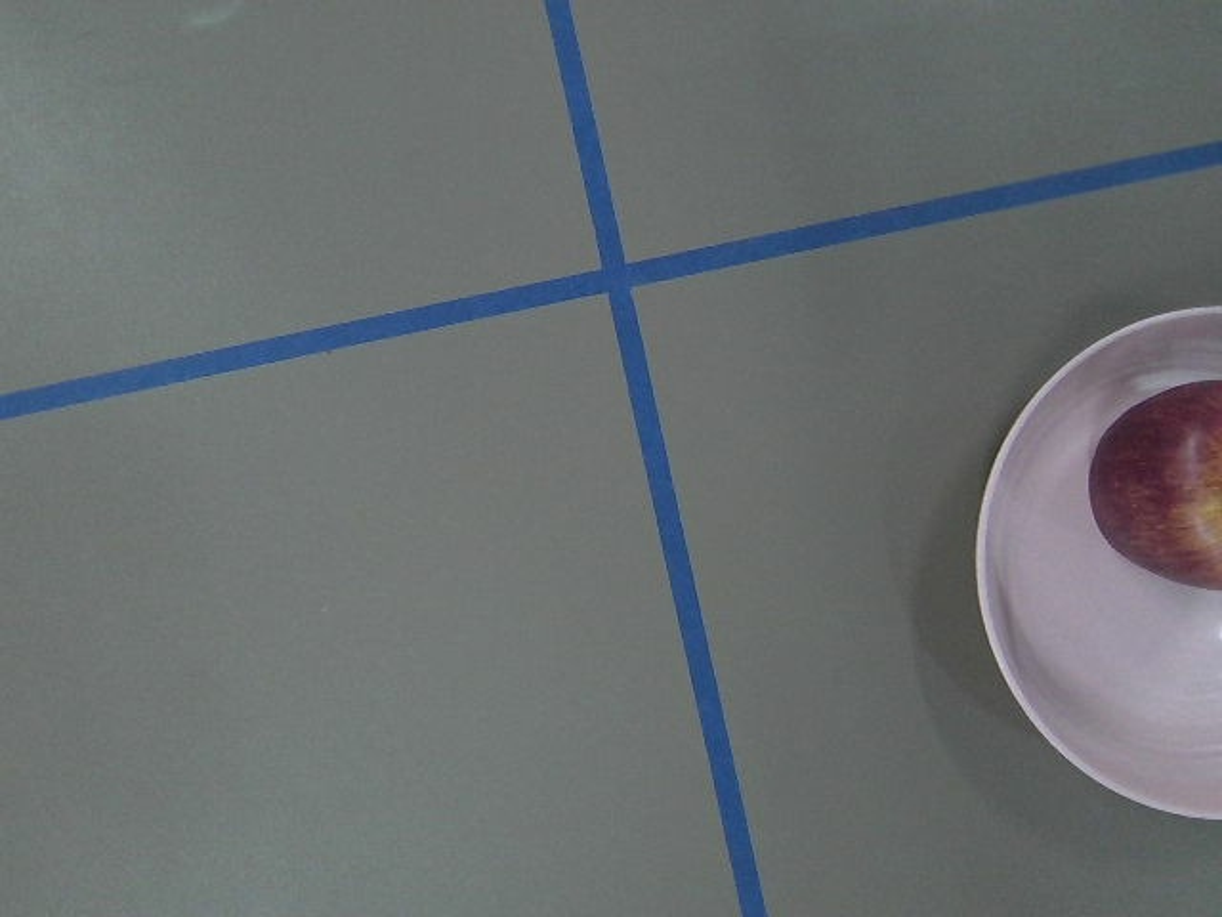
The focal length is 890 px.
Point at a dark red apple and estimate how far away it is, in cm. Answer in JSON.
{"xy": [1156, 469], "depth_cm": 31.1}
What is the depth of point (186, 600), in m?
0.365
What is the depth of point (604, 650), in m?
0.367
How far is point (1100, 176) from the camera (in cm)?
37.4
